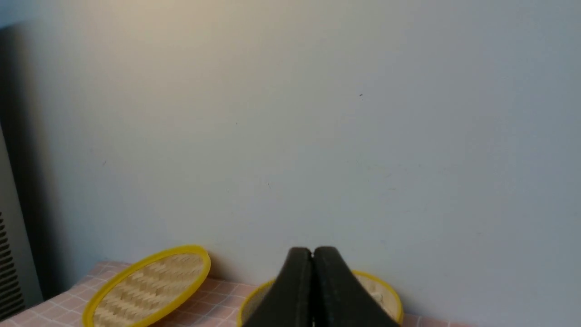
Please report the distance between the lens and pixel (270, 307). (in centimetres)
8.3 centimetres
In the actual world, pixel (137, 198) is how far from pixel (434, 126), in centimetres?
67.1 centimetres
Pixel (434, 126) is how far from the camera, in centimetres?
59.9 centimetres
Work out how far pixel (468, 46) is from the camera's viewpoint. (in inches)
21.7 inches
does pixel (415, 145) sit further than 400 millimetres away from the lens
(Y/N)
Y
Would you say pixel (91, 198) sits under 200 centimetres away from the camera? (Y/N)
Y
